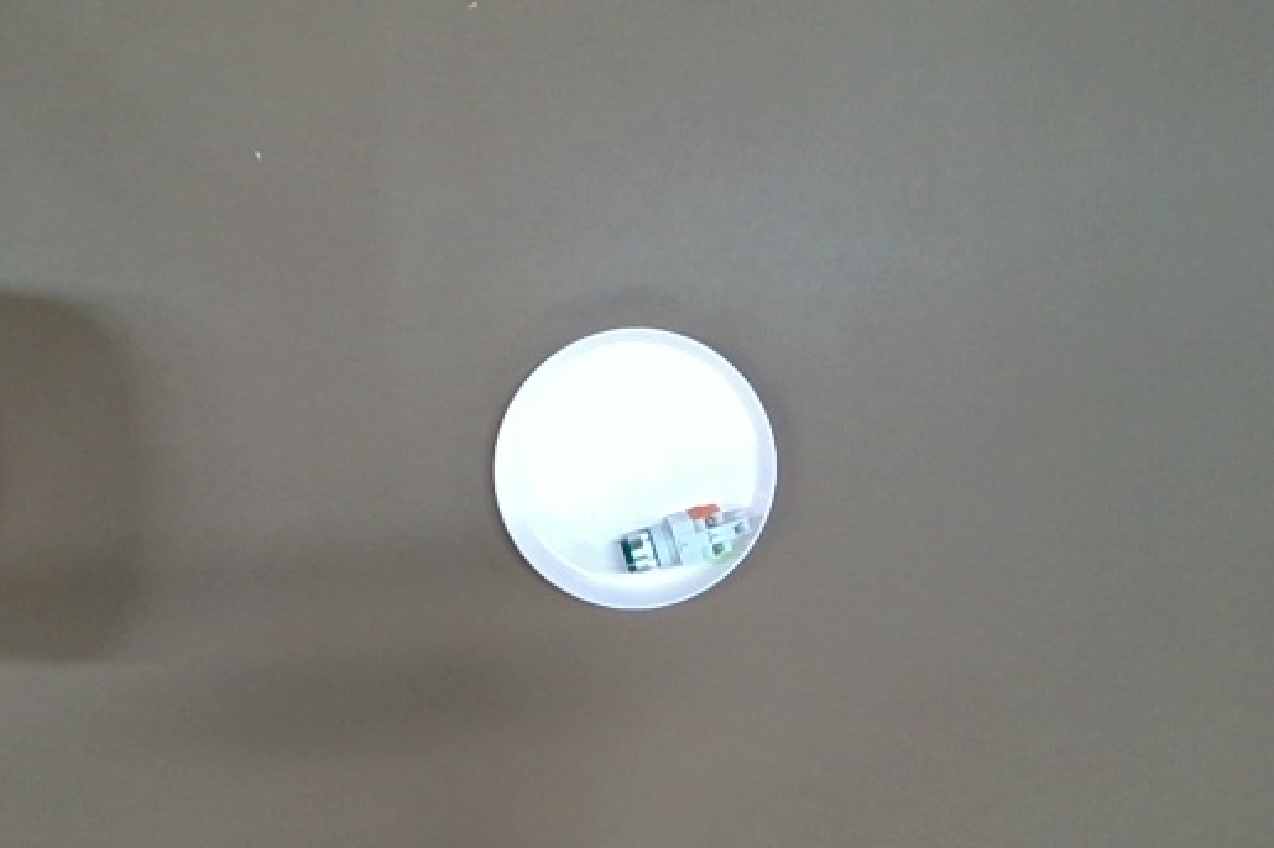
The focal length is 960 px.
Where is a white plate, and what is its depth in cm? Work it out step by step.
Pixel: (634, 426)
Edge pixels: (495, 468), (775, 468)
Span in the image = 775 - 495 = 280 px
True span ≈ 18.4 cm
Distance from the camera = focal length * true span / span in the image = 960 * 18.4 / 280 = 63.1 cm
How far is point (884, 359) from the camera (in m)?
0.628
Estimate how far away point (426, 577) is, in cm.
66.2
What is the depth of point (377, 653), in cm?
67.1
